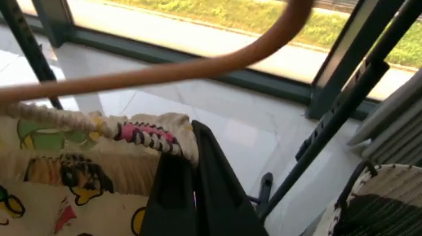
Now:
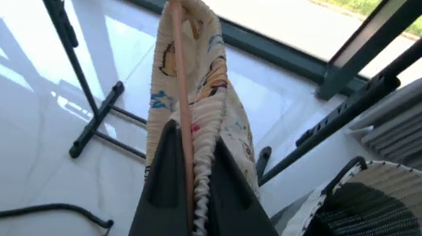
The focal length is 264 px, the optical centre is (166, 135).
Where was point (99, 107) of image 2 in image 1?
hidden
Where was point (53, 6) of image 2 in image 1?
[32, 47]
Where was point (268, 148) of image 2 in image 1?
[269, 174]
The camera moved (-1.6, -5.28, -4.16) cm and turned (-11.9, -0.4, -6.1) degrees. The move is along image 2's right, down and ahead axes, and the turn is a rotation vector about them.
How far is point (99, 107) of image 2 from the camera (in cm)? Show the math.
Same point in image 1: hidden, so can't triangulate
Depth by eye ≈ 94.1 cm
